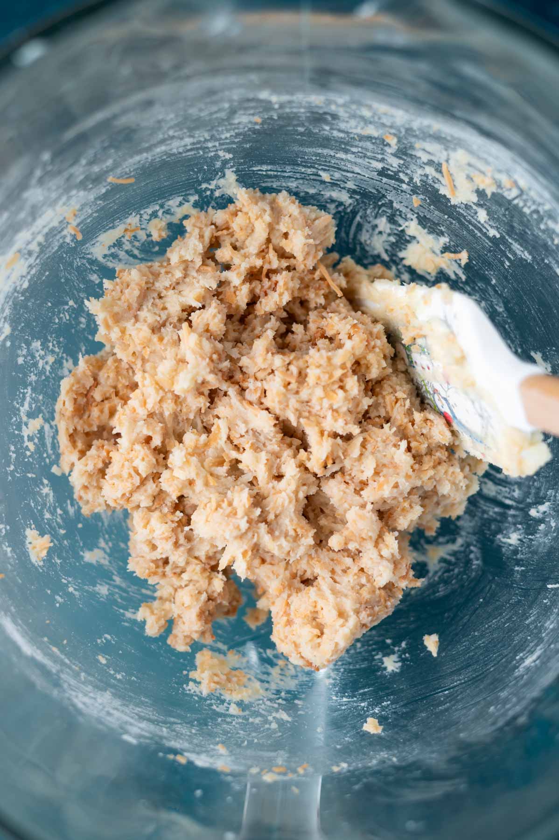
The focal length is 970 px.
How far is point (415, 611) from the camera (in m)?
0.344
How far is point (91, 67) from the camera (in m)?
0.251
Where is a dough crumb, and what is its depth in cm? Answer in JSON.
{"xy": [223, 677], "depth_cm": 33.2}
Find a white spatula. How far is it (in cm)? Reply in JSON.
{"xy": [467, 371], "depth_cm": 27.8}
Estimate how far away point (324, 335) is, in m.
0.305
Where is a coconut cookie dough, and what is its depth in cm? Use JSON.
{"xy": [258, 434], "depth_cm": 29.8}
